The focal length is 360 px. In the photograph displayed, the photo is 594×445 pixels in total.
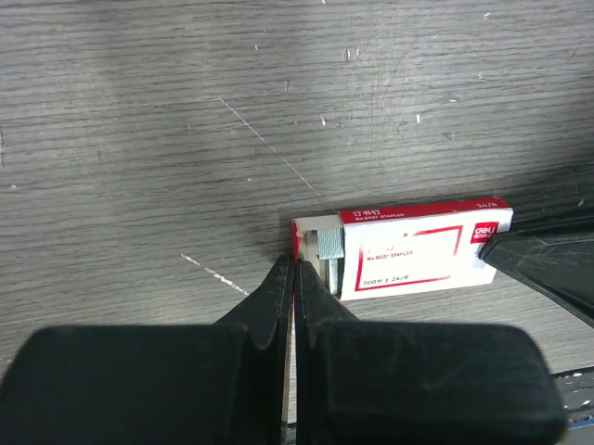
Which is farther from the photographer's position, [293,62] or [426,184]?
[426,184]

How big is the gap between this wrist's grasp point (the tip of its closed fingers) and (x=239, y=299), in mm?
29

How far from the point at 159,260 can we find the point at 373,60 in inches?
4.16

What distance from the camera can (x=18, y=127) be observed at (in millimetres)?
109

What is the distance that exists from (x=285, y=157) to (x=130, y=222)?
0.061 m

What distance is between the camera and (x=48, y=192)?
0.121m

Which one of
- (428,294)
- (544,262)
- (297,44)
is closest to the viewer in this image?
(297,44)

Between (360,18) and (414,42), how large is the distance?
0.065ft

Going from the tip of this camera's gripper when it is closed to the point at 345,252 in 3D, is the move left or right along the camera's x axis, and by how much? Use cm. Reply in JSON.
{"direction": "right", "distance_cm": 2.1}

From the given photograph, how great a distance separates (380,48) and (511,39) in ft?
0.151

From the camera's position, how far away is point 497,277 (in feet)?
0.583

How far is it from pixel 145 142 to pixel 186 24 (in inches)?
1.50

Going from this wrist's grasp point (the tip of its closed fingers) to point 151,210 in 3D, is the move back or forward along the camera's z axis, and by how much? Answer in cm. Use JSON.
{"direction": "back", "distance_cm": 1.9}

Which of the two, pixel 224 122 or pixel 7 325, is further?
pixel 7 325

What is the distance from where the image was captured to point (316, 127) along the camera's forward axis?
0.125 metres

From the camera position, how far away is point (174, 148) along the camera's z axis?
12.1cm

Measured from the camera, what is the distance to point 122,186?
124 mm

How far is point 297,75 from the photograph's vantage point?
115 millimetres

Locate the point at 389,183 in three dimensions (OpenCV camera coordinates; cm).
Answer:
(3.6, -1.6, 14.1)

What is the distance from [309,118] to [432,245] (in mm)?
69

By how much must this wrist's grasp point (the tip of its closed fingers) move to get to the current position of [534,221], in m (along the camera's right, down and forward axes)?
(0.106, -0.018, 0.008)

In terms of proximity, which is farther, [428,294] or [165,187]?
[428,294]

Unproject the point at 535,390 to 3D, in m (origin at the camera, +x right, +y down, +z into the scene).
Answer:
(0.020, 0.014, 0.030)

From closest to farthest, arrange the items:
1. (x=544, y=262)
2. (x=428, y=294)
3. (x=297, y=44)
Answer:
(x=297, y=44) → (x=544, y=262) → (x=428, y=294)

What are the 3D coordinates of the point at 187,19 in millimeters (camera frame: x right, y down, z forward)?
(-31, -59, 103)

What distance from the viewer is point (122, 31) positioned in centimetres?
10.2

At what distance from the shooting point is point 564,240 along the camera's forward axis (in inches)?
5.12
